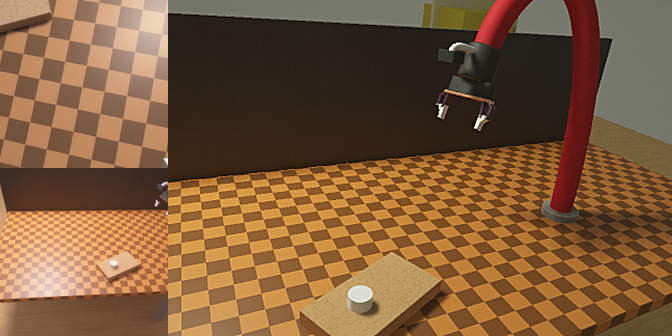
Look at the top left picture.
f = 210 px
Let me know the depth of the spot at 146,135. about 14.0 in
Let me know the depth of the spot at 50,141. about 14.2 in
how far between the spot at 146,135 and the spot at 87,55 about 6.6 in
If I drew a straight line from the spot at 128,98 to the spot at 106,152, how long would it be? about 3.9 in
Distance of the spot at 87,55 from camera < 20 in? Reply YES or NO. YES
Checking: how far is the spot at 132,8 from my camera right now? about 14.9 in
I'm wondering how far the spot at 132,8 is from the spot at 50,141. about 10.8 in
